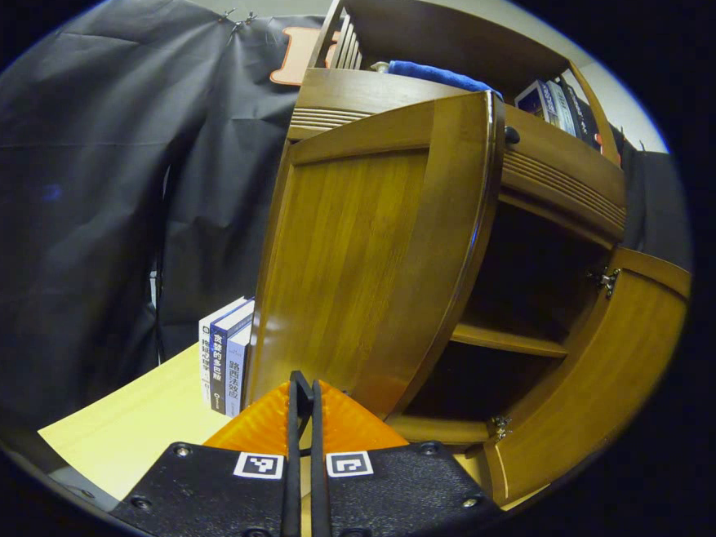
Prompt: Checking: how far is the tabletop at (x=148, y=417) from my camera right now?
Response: Approximately 29.4 cm.

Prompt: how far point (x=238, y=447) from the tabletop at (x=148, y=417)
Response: Approximately 47.9 cm.

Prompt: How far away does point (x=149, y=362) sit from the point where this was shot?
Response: Approximately 59.2 cm.

